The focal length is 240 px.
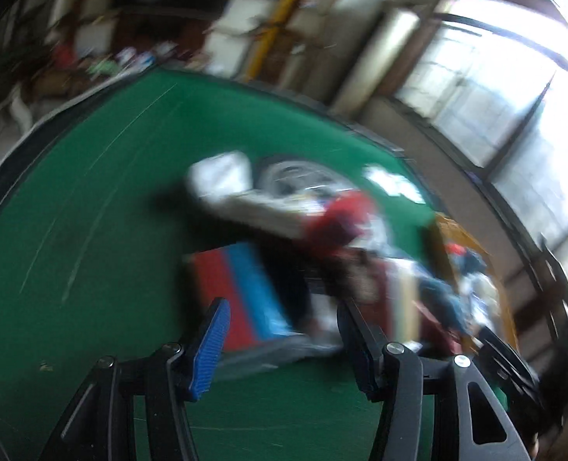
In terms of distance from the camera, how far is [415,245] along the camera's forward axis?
0.370 m

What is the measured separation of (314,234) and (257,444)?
0.509 ft

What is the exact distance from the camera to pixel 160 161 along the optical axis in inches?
9.80

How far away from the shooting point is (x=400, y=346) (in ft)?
0.234

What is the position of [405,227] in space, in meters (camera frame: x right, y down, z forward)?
(0.219, -0.007, 0.395)

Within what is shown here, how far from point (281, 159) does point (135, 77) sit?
1.366 feet

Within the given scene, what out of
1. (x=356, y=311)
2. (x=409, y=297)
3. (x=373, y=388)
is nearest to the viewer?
(x=373, y=388)

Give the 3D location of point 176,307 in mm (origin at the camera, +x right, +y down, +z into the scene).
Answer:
(-78, 55, 156)

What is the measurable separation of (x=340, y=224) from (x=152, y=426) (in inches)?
5.83

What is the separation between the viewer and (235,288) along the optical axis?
15.8 centimetres

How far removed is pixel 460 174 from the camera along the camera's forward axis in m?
1.094

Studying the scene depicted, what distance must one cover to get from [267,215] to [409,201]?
16.90 inches

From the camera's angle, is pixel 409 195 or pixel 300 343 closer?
pixel 300 343

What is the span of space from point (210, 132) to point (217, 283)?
0.265 meters

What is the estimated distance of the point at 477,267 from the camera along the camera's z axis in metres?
0.347

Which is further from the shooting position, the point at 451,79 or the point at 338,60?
the point at 338,60

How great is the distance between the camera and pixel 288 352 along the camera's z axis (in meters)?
0.142

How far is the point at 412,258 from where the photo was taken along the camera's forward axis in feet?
1.114

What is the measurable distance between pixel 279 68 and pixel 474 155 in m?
1.342

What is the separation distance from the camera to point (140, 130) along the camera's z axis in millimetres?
273

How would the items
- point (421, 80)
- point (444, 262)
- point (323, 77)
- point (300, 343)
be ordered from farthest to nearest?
1. point (323, 77)
2. point (421, 80)
3. point (444, 262)
4. point (300, 343)

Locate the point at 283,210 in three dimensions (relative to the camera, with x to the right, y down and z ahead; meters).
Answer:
(0.000, -0.015, 0.186)

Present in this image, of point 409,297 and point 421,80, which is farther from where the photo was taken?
point 421,80
